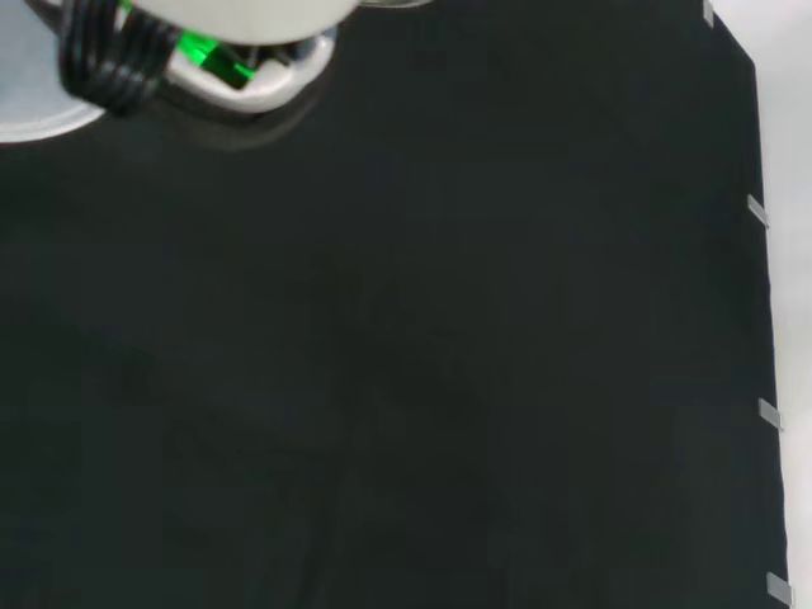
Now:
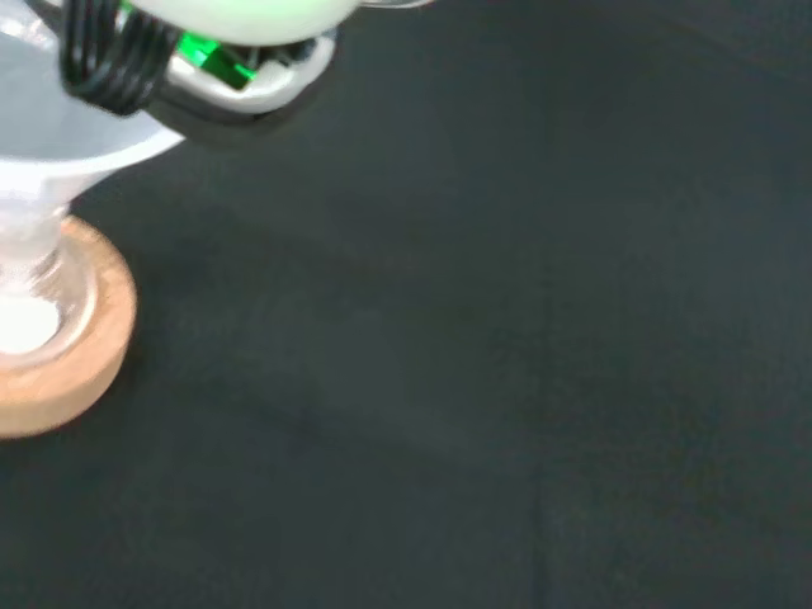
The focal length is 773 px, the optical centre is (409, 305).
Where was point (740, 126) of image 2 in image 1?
[583, 170]
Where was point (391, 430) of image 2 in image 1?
[213, 395]
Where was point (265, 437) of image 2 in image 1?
[85, 381]
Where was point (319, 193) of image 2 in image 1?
[190, 141]
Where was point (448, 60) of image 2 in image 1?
[345, 36]
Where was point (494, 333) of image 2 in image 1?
[330, 318]
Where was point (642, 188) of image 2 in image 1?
[490, 209]
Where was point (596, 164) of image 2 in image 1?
[456, 176]
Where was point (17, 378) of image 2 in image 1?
out of view
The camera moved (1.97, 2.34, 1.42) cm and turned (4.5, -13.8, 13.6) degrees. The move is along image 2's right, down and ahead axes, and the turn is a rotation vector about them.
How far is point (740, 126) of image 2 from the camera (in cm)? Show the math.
In image 1: (583, 170)
Lens distortion: small
Without the rotation = (583, 170) rotated by (-4.5, 13.8, -13.6) degrees = (755, 160)
Parallax in y = 160 - 126 = 34 px
Pixels from centre = 160 - 305 = -145 px
Depth = (focal length × move down - pixels from centre × move ahead) / parallax = (773 × 2.34 - (-145) × 1.42) / 34 = (1808.82 - (-205.9)) / 34 = 2014.72 / 34 = 59.3 cm
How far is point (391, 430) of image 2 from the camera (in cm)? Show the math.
In image 1: (213, 395)
Lens distortion: small
Without the rotation = (213, 395) rotated by (-4.5, 13.8, -13.6) degrees = (433, 475)
Parallax in y = 475 - 430 = 45 px
Pixels from centre = 475 - 305 = 170 px
Depth = (focal length × move down - pixels from centre × move ahead) / parallax = (773 × 2.34 - 170 × 1.42) / 45 = (1808.82 - 241.4) / 45 = 1567.42 / 45 = 34.8 cm
